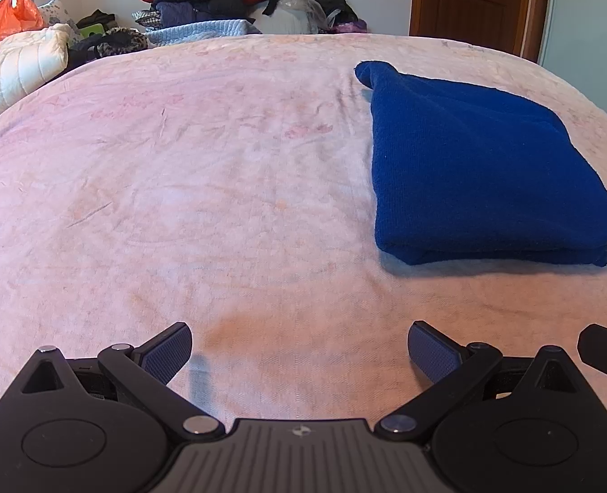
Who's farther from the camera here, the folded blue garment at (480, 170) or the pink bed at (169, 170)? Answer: The pink bed
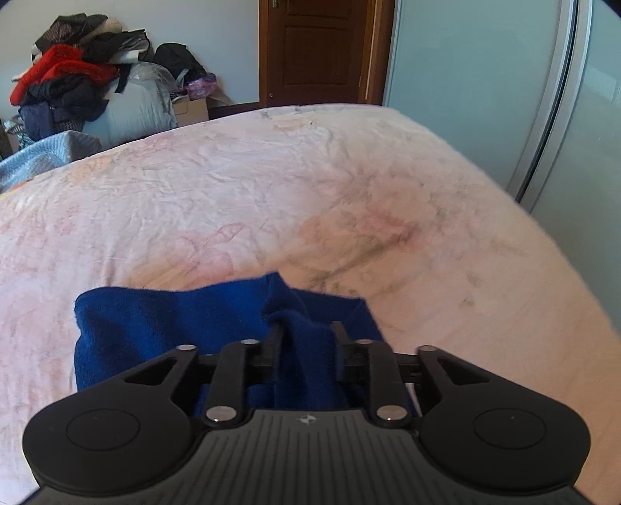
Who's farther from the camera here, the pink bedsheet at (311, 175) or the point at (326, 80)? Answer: The point at (326, 80)
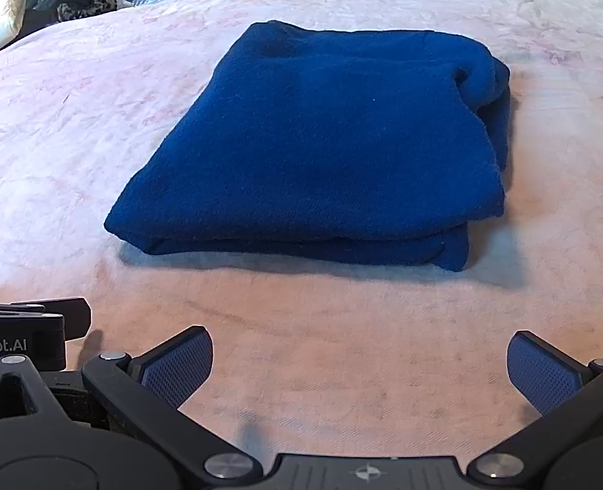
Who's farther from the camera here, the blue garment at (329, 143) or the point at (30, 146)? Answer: The point at (30, 146)
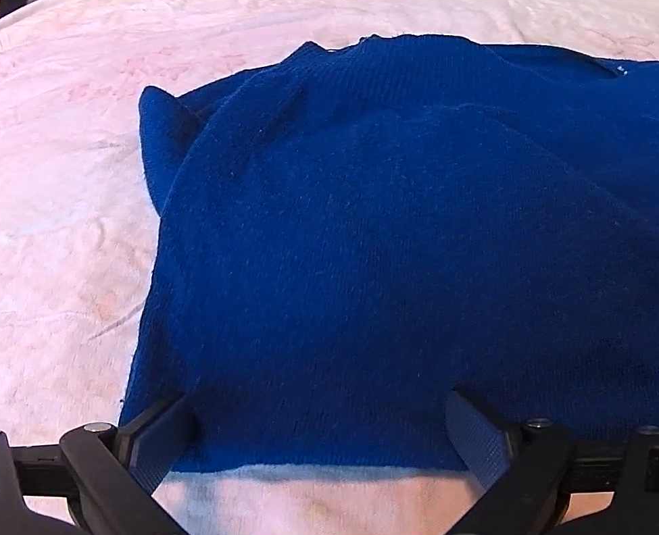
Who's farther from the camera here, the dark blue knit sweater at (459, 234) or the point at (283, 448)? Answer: The dark blue knit sweater at (459, 234)
